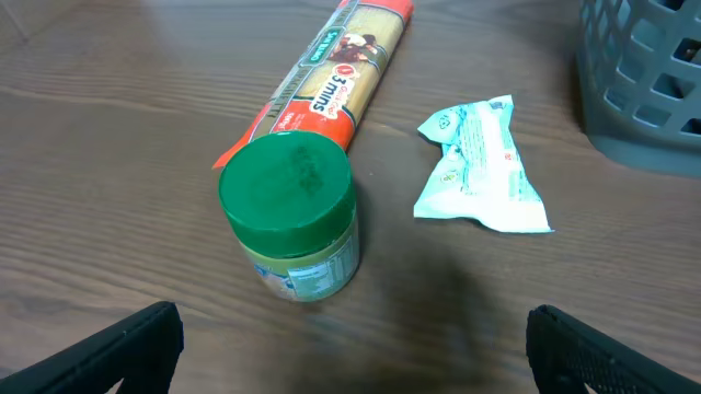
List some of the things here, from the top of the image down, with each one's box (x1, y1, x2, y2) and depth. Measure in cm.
1. spaghetti pasta package: [215, 0, 413, 167]; 29.4 cm
2. gray plastic basket: [577, 0, 701, 176]; 21.8 cm
3. white plastic packet: [414, 95, 552, 233]; 22.4 cm
4. green lid jar: [219, 131, 359, 301]; 16.5 cm

